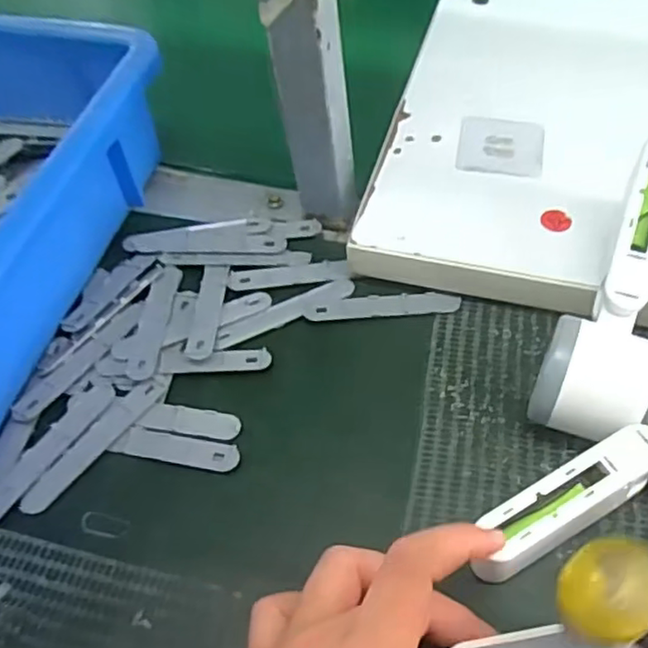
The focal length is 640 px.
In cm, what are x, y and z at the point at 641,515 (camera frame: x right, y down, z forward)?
(16.6, 9.9, 29.9)

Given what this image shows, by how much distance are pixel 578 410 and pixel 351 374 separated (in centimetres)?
13.4

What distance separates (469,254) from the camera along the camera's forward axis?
38.9 centimetres

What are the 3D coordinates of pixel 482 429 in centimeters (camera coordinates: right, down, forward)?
(9.0, 6.0, 34.4)

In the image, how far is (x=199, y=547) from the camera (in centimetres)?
32.2

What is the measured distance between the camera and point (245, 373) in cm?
38.2

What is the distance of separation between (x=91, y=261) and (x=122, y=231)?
0.040 meters

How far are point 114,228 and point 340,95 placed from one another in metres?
0.178

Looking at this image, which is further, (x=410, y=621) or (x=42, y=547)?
(x=42, y=547)

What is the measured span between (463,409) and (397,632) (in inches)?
6.43

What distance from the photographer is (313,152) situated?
16.32 inches

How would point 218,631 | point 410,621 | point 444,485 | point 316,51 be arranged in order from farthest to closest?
point 316,51
point 444,485
point 218,631
point 410,621

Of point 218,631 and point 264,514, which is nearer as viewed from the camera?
point 218,631

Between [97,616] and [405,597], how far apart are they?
6.67 inches

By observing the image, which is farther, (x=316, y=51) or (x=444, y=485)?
(x=316, y=51)

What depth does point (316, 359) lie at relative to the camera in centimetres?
38.5

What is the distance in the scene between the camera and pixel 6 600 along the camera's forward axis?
31.7 cm

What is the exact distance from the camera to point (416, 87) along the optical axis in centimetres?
48.5

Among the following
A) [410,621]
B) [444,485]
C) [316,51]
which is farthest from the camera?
[316,51]

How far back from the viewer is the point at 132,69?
44.4 cm

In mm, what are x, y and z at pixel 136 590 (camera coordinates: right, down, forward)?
(-90, 132, 313)

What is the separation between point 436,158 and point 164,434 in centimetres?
24.6

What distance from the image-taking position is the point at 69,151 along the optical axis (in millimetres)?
396
